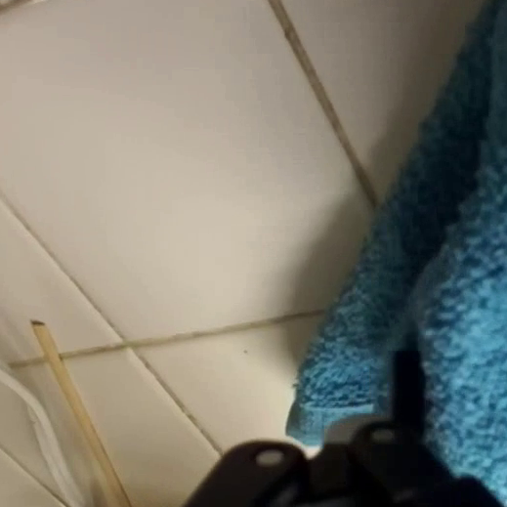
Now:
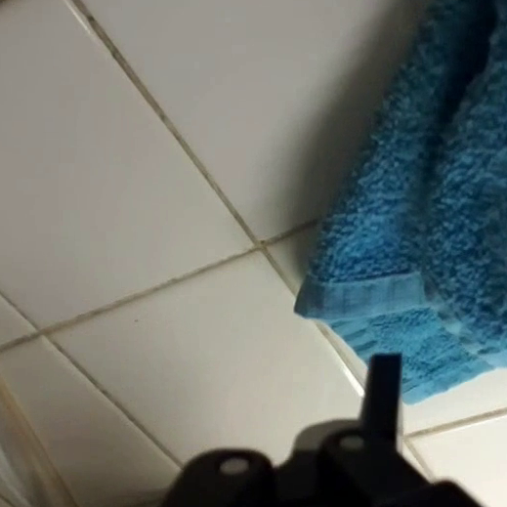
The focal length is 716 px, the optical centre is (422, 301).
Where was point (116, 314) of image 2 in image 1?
[223, 340]
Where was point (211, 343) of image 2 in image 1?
hidden
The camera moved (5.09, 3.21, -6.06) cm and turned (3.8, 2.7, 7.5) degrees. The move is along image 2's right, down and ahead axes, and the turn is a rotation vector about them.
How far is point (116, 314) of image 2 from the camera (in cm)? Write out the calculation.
Match in image 1: (223, 340)
Lens distortion: small
With the camera's turn undone = (223, 340) rotated by (-3.8, -2.7, -7.5) degrees = (195, 417)
Parallax in y = 417 - 314 = 103 px
Pixels from centre = 417 - 301 = 116 px
Depth = (focal length * move down - pixels from centre * move ahead) / parallax = (716 * 3.21 - 116 * (-6.06)) / 103 = (2298.36 - (-702.96)) / 103 = 3001.32 / 103 = 29.1 cm
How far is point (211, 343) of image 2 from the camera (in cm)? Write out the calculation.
Match in image 1: hidden, so can't triangulate
Estimated depth: about 29.5 cm
